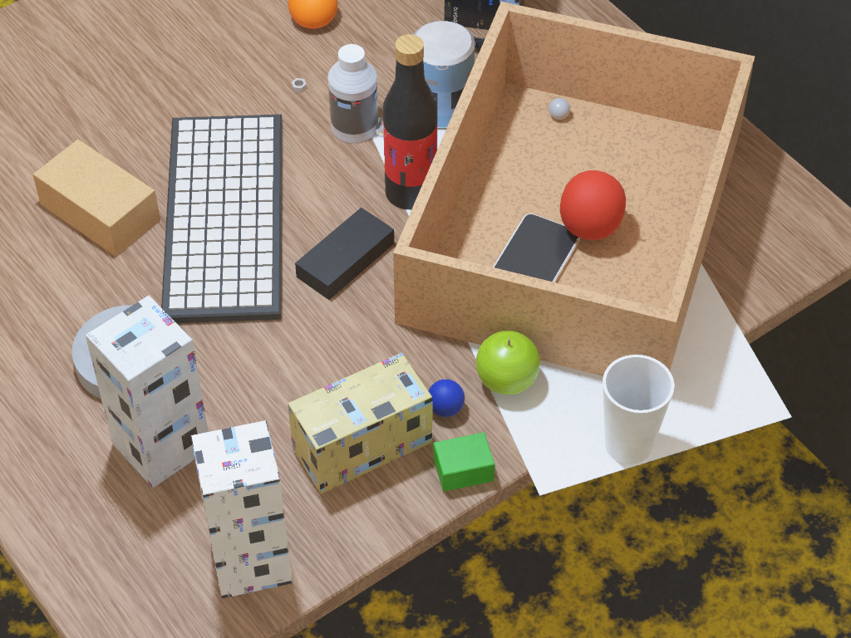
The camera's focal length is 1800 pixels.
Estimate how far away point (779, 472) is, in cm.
270.8
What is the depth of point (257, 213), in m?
2.042
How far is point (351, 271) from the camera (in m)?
1.986
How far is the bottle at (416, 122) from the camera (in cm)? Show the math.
Physical span ≈ 5.9 cm
Endpoints: (383, 122), (437, 122)
Span in the image = 437 - 383 = 54 px
Distance = focal length · physical span / span in the image = 1800 · 5.9 / 54 = 196.7 cm
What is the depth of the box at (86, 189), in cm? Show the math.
Physical span ≈ 13.6 cm
Endpoints: (48, 162), (146, 231)
Span in the image = √((146 - 48)² + (231 - 162)²) = 120 px
Distance = focal length · physical span / span in the image = 1800 · 13.6 / 120 = 204.0 cm
